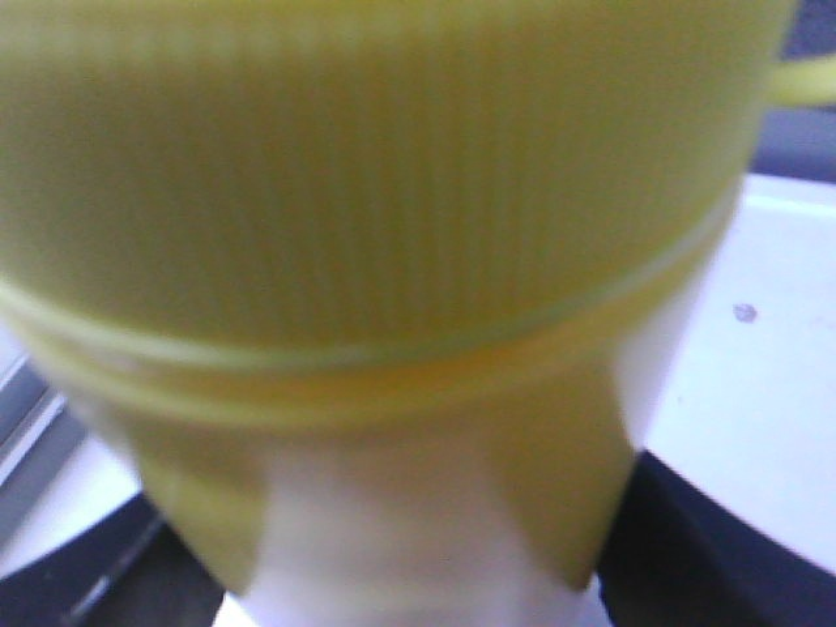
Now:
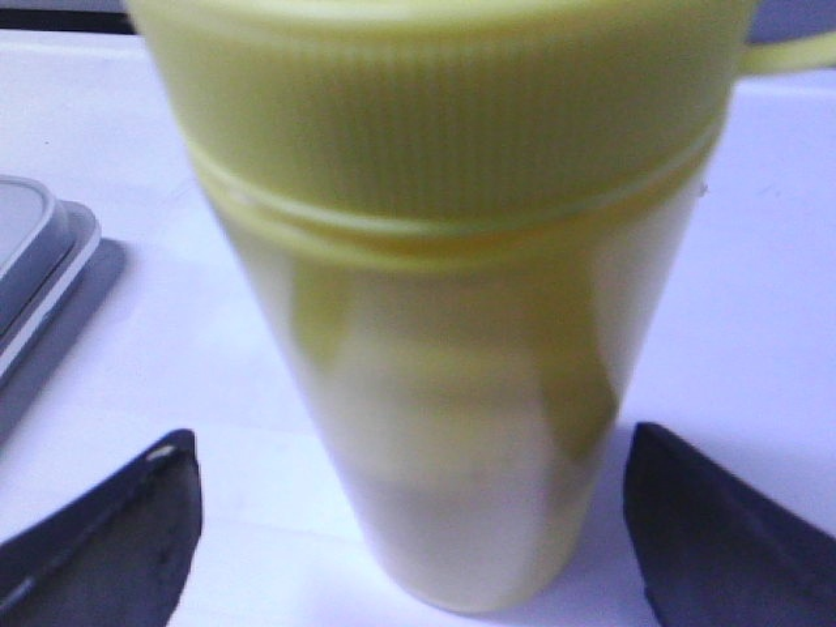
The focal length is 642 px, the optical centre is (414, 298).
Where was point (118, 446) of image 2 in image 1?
hidden
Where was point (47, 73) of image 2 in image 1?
hidden
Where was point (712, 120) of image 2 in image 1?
moved
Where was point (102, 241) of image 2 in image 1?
hidden
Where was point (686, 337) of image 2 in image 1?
[747, 480]
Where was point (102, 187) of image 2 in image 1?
hidden
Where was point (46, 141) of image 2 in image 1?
hidden
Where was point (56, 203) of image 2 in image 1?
hidden
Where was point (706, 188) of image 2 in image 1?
[760, 314]
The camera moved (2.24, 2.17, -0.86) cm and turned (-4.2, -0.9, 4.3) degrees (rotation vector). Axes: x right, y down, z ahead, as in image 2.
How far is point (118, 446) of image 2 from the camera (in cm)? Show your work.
Match in image 1: hidden, so can't triangulate
Depth: about 21.5 cm
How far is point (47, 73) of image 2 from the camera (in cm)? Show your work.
Match in image 1: hidden, so can't triangulate
Depth: about 36.5 cm
